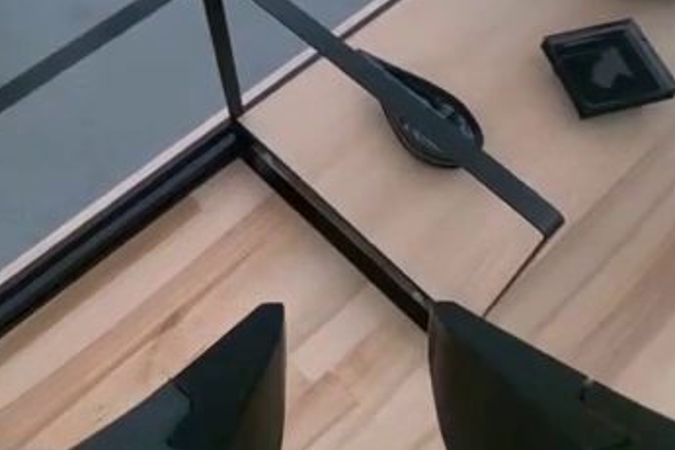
claw alignment to the square plate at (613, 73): 18.2 cm right, 1.2 cm up.
the square plate approach depth from the jaw tips: 30.5 cm.
